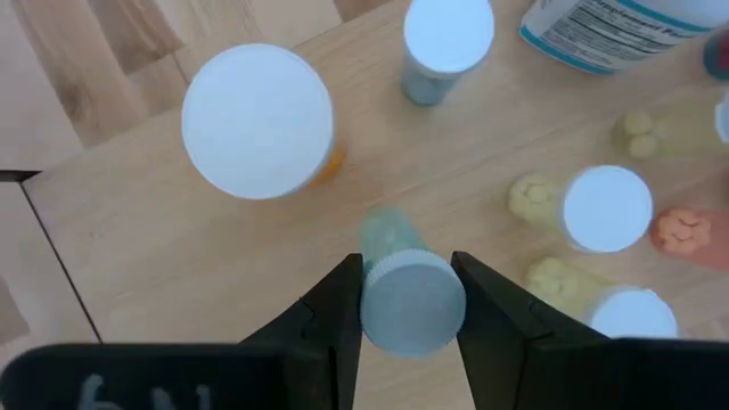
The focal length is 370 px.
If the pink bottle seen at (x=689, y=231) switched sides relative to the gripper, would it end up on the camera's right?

No

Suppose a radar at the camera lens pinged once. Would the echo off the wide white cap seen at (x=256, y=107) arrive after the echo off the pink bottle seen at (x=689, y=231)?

No

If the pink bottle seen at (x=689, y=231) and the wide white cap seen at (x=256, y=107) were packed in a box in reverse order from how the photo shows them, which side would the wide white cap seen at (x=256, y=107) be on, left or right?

Right

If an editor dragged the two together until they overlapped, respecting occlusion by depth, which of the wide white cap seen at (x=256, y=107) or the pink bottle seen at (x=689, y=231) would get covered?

The pink bottle

